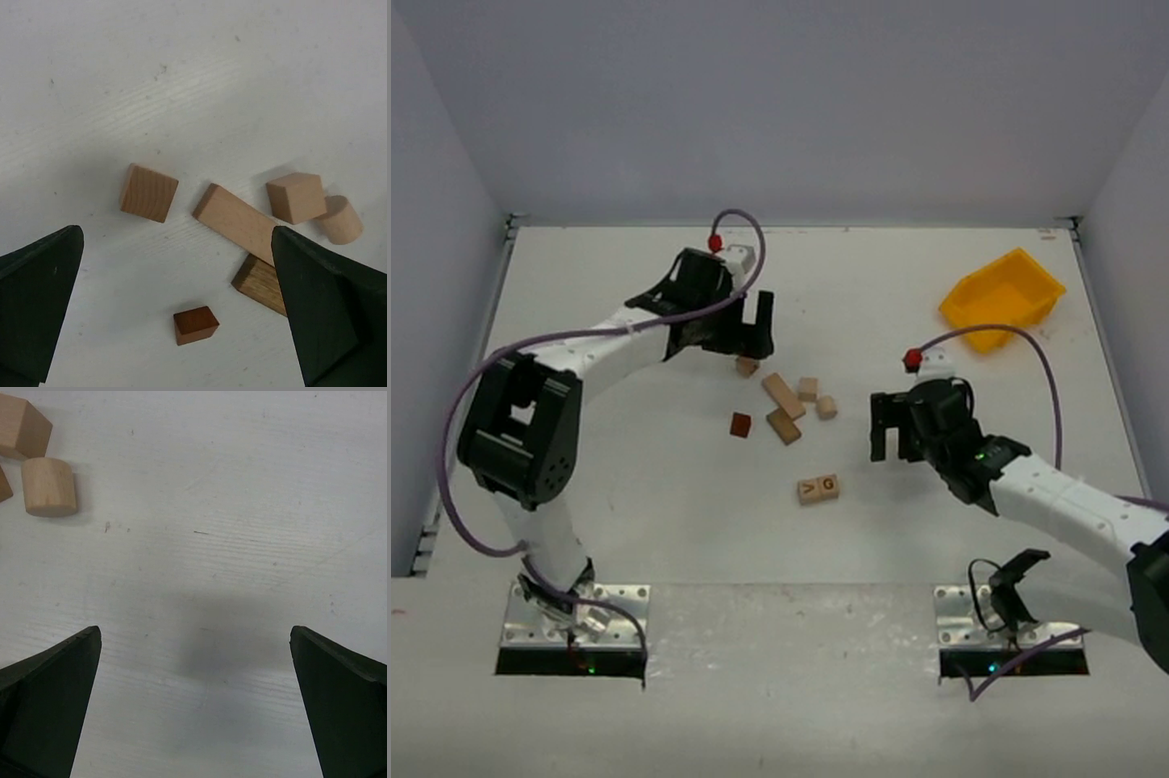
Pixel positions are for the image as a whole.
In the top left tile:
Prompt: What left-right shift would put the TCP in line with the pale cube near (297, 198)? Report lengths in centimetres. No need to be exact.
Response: right by 8

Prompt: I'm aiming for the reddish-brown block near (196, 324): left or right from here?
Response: right

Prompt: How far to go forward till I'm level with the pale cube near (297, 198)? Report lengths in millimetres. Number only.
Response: 64

